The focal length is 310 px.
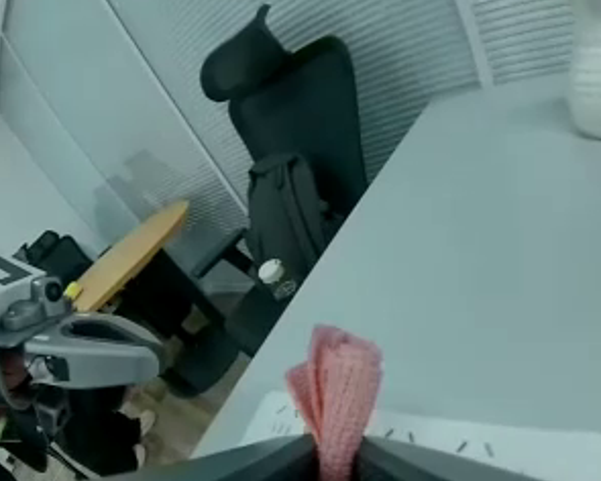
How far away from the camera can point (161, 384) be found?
1832 millimetres

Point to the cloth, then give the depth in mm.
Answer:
(337, 422), 84 mm

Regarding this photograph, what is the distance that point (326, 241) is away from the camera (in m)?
0.832

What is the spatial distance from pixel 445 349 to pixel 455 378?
2.6 centimetres

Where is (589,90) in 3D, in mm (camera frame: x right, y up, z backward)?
(345, 202, -273)

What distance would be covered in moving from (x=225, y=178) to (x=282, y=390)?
4.278 ft

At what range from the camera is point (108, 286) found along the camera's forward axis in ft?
3.598

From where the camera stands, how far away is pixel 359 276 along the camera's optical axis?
33.0 cm

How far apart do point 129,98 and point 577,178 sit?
5.567 feet

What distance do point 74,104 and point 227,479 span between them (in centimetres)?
223.8

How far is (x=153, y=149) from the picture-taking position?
1.555 m

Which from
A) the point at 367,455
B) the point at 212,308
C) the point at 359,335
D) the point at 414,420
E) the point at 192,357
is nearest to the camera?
the point at 367,455

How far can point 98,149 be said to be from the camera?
1.819 metres

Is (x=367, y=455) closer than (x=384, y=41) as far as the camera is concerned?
Yes

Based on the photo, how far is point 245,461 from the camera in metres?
0.076

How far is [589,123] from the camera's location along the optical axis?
29.3 centimetres

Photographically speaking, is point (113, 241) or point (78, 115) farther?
point (113, 241)

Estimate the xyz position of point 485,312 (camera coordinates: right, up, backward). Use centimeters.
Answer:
(14.2, -5.3, -20.7)

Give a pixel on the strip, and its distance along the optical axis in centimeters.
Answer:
(508, 451), 10.9 centimeters
